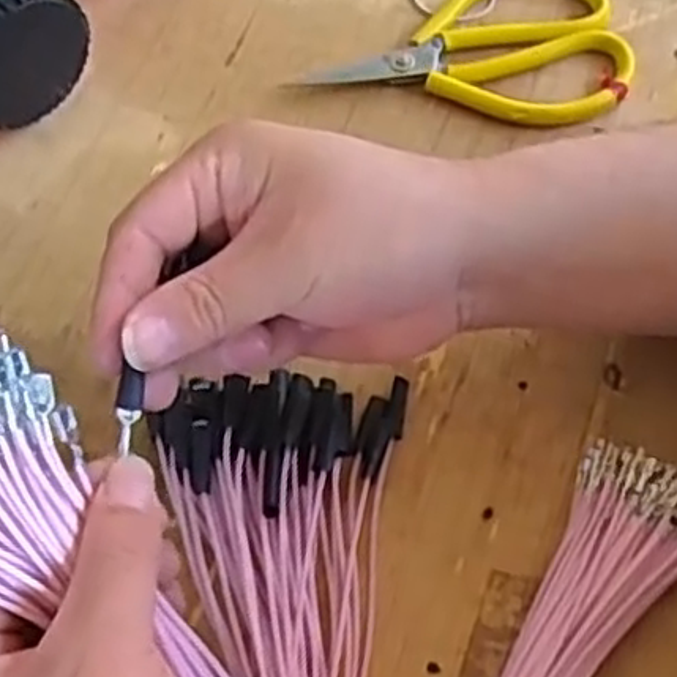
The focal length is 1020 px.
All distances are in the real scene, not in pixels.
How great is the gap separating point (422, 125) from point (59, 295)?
19.0 centimetres

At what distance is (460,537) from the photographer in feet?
1.310

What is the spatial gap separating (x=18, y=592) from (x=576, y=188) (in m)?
0.219

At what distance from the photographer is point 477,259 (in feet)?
1.130

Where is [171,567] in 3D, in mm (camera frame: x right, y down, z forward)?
(-53, 72, 328)

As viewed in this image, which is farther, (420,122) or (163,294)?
(420,122)

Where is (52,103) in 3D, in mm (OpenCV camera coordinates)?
(-136, -112, 475)

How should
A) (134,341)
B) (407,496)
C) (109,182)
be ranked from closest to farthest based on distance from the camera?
(134,341), (407,496), (109,182)

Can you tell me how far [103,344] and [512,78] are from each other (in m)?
0.275

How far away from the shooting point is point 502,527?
1.315ft

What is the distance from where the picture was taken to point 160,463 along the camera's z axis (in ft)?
1.279

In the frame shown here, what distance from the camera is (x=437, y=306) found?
350mm

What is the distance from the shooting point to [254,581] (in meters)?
0.370

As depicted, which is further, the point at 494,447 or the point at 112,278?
the point at 494,447

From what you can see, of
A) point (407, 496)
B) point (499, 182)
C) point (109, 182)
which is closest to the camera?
point (499, 182)

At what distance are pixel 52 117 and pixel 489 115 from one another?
0.693ft

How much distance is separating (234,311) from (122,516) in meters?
0.070

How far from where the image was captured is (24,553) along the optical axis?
0.289 metres

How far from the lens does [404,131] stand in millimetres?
491

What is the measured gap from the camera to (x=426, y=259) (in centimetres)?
33.3

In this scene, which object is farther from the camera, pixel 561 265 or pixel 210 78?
pixel 210 78

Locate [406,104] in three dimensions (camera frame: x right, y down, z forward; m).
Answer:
(0.033, -0.113, 0.492)

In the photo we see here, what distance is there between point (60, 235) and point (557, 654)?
0.889 feet
